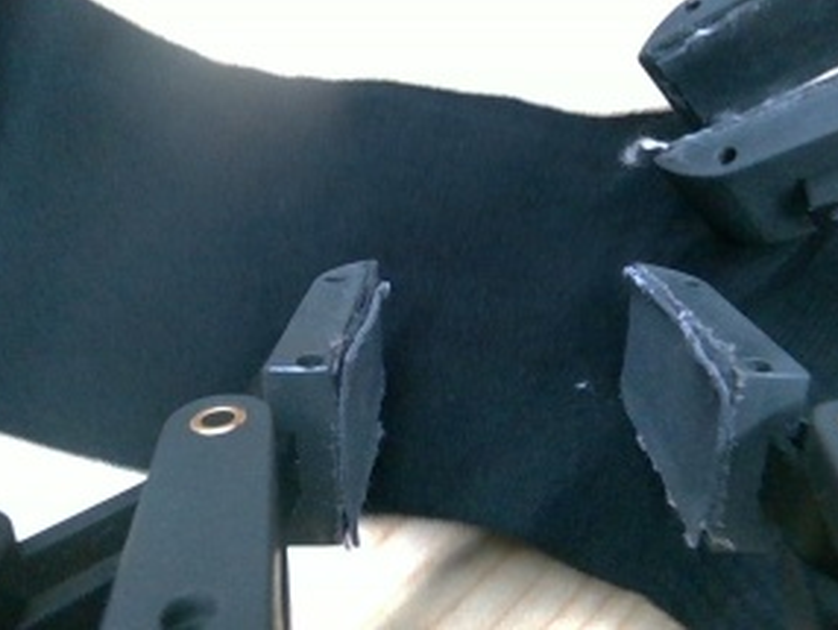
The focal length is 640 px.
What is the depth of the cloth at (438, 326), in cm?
11.8
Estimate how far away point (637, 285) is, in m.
0.091
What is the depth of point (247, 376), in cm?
10.1
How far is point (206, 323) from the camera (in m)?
0.104
